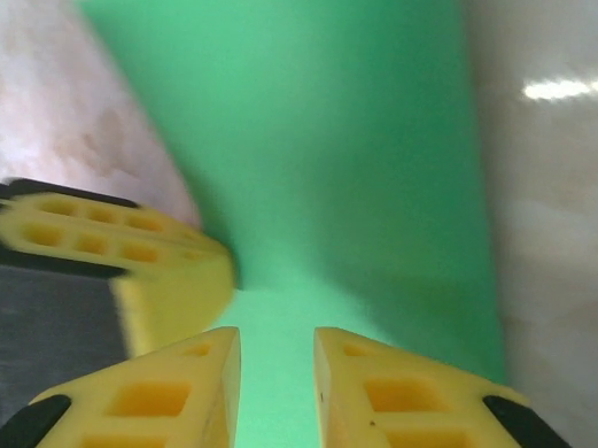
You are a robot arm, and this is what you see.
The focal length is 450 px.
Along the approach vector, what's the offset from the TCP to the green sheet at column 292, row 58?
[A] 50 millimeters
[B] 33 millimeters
[B] 33 millimeters

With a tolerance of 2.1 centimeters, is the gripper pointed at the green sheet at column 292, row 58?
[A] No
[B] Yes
[A] No

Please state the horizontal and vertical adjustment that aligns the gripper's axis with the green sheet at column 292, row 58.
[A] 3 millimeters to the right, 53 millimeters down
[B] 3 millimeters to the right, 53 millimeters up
[B] 3 millimeters to the right, 53 millimeters up

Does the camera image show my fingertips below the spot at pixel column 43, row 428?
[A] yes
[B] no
[B] no

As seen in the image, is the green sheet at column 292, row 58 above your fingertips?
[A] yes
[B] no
[A] yes

